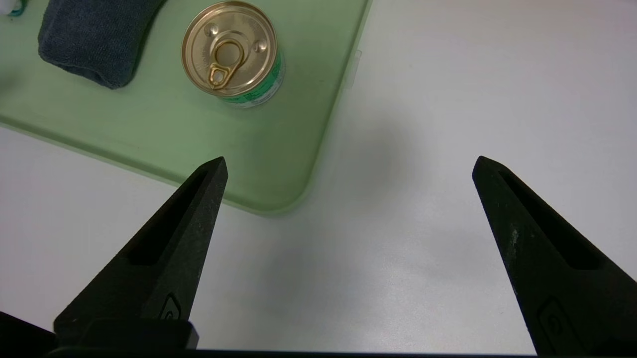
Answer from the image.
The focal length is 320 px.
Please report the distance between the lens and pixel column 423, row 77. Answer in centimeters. 23.8 cm
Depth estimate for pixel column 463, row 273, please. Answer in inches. 8.9 in
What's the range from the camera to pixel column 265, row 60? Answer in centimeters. 21.1 cm
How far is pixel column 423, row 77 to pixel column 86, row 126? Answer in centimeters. 26.8 cm
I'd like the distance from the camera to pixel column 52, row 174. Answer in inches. 10.2 in
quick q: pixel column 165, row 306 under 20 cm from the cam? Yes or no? Yes
